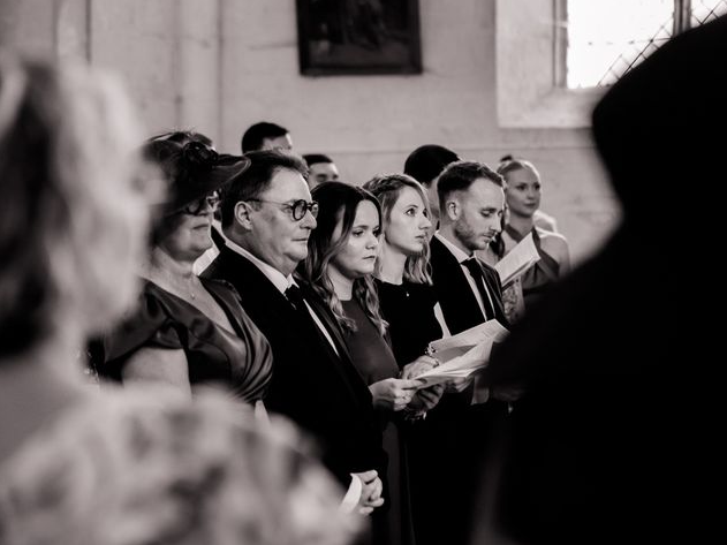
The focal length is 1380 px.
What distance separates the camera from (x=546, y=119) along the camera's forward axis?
1062 centimetres

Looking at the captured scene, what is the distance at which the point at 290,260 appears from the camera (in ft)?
15.1

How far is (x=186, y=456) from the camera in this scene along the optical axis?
4.25 ft

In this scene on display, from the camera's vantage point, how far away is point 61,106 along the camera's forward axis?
1.31 metres

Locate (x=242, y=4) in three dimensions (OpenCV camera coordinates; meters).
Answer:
(-0.89, -1.99, 10.22)

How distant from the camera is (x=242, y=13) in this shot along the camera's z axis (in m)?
10.2

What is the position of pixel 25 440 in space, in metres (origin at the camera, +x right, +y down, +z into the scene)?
(-0.31, 0.15, 1.27)

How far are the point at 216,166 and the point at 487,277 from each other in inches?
101

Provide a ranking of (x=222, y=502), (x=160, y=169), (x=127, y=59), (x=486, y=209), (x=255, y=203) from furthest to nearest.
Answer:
(x=127, y=59)
(x=486, y=209)
(x=255, y=203)
(x=160, y=169)
(x=222, y=502)

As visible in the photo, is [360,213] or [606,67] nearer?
[360,213]

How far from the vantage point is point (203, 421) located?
1321 mm

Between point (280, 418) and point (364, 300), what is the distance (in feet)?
3.82

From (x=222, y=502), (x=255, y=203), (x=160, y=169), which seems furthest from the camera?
(x=255, y=203)

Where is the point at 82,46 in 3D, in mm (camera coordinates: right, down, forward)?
(-2015, -1619, 9908)

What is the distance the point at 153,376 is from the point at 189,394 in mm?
107

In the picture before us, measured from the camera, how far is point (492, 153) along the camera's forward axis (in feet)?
33.8

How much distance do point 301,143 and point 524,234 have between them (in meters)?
2.59

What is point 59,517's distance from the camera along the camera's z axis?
122 centimetres

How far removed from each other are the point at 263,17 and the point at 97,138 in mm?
9090

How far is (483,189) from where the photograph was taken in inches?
253

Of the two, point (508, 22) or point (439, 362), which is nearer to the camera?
point (439, 362)

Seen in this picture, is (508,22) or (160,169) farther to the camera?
(508,22)

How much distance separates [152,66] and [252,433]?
29.1ft
